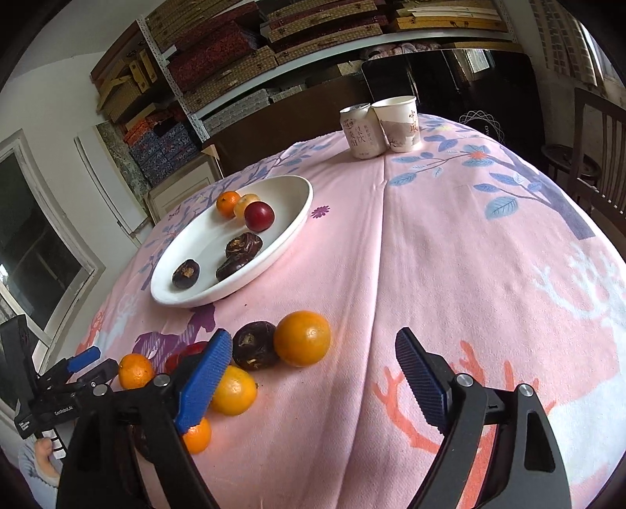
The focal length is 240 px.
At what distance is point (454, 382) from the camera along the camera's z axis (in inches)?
2.59

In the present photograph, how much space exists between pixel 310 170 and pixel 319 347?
0.361 metres

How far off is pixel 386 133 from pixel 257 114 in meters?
0.979

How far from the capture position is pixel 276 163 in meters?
0.524

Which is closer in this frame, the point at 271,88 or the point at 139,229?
the point at 271,88

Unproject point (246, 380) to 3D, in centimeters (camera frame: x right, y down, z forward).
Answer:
(-4.5, 7.4, 14.1)

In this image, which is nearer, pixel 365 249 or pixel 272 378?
pixel 272 378

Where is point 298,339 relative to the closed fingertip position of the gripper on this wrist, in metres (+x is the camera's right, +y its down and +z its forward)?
(-0.011, 0.006, 0.010)

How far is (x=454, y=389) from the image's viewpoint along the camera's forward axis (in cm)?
6.4

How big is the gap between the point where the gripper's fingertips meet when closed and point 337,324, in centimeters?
4.5

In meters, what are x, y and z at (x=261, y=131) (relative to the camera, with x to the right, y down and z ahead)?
(-0.276, -0.697, 1.078)

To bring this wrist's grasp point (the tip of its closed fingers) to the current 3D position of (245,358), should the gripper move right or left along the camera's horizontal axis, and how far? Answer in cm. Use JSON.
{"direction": "left", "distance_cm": 4.9}

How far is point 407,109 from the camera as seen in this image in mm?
278

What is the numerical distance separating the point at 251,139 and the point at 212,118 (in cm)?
29.1

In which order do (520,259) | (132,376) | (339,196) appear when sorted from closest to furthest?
(520,259) < (132,376) < (339,196)

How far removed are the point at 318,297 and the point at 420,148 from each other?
0.948 feet

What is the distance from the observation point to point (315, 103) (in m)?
0.958

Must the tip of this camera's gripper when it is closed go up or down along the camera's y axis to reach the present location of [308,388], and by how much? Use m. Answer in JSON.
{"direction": "down", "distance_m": 0.042}

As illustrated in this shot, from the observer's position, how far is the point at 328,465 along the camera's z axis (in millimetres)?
99

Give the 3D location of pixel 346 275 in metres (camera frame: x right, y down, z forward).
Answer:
(0.026, 0.007, 0.203)

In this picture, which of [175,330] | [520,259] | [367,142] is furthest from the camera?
[367,142]

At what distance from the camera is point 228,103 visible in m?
1.043

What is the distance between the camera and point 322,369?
150 mm

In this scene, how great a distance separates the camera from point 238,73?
860 mm

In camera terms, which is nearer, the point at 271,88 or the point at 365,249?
the point at 365,249

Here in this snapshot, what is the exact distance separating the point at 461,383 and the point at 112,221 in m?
1.704

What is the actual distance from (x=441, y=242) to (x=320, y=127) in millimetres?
1079
